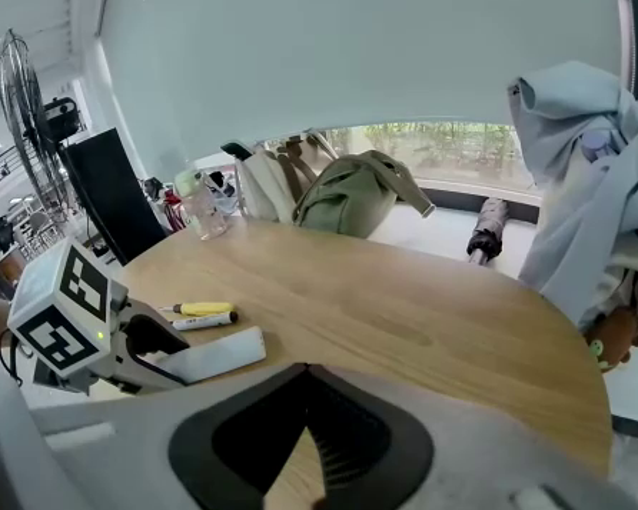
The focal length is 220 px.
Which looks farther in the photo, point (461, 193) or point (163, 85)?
point (163, 85)

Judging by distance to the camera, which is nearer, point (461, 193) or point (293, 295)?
point (293, 295)

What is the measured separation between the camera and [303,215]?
46.6 centimetres

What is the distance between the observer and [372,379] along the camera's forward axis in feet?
0.290

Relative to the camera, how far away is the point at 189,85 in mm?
778

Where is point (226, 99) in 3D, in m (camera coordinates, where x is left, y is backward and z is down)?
(0.368, -0.723, -0.636)

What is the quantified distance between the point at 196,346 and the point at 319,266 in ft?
0.719

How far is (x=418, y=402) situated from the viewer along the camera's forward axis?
0.069 meters

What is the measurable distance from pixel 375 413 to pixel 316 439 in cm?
5.2

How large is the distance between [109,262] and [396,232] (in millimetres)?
2806

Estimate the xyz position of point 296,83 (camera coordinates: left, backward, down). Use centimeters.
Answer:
(6.2, -55.4, -52.2)

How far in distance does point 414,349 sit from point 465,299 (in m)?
0.102

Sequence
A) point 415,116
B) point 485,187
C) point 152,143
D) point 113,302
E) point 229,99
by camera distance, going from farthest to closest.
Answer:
point 152,143
point 229,99
point 485,187
point 415,116
point 113,302

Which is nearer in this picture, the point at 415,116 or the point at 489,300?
the point at 489,300

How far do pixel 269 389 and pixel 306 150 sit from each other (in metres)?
0.609

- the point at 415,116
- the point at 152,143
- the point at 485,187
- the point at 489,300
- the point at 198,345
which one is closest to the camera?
the point at 489,300

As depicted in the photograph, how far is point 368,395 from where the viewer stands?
0.247 feet

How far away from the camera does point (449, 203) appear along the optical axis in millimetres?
556

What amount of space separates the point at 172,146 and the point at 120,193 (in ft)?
1.580

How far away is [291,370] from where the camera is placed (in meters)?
0.095

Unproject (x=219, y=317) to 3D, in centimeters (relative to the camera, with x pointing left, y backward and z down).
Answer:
(13.9, -28.0, 8.9)

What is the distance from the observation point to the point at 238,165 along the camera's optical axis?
49.8 cm

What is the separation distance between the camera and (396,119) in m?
0.487
